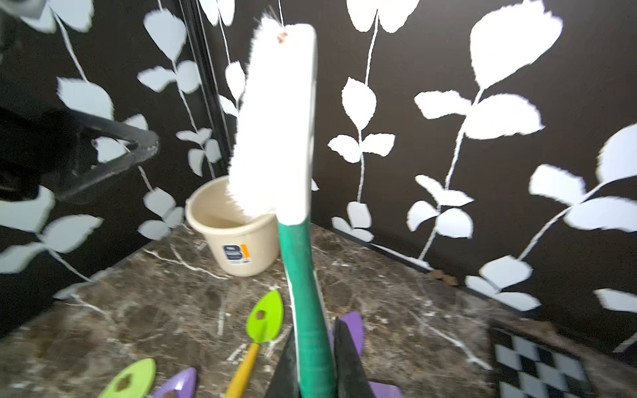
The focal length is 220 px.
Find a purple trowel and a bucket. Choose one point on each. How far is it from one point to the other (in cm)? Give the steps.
Purple trowel: pixel (180, 384), depth: about 39.5 cm
Bucket: pixel (244, 243), depth: about 47.6 cm
Difference across the image: about 23.7 cm
Depth difference = 47.6 - 39.5 = 8.1 cm
Total distance = sqrt(difference across the image^2 + depth difference^2) = sqrt(23.7^2 + 8.1^2) = 25.0 cm
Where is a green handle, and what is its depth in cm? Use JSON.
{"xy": [317, 375], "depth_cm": 6.5}
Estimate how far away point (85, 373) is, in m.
0.414
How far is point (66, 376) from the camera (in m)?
0.410
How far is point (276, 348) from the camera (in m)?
0.450
